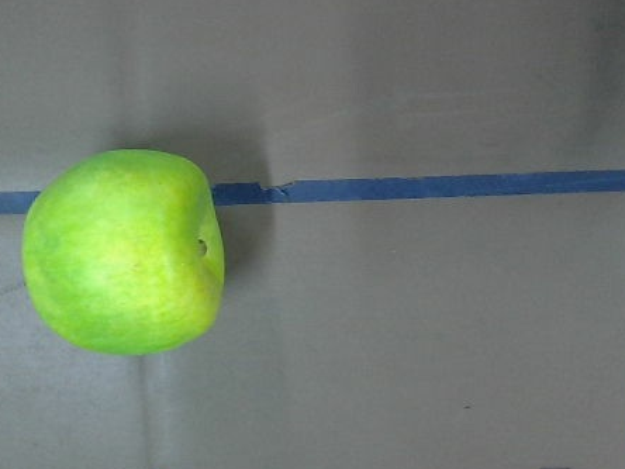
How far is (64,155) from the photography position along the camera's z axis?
11.48 inches

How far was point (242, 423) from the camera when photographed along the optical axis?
318 millimetres

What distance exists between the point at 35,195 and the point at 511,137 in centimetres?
21.8

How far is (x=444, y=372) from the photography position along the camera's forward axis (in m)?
0.32

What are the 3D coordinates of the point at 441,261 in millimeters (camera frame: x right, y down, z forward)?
(61, 13, 311)

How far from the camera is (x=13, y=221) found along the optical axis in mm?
295

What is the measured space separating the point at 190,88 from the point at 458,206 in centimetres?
13.3

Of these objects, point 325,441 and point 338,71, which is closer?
point 338,71

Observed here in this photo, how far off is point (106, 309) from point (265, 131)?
0.11 metres

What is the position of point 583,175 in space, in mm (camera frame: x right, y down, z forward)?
(125, -27, 309)

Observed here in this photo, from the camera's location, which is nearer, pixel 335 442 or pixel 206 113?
pixel 206 113

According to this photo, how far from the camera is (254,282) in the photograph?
30.7 centimetres

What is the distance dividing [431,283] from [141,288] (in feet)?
0.47

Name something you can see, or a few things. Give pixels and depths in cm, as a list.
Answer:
- apple (123, 254): 22.9 cm

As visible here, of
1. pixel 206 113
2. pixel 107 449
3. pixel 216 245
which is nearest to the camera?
pixel 216 245

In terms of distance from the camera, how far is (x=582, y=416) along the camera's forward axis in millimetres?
329

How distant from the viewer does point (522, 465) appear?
0.33 m

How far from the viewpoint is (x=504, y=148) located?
0.998 ft
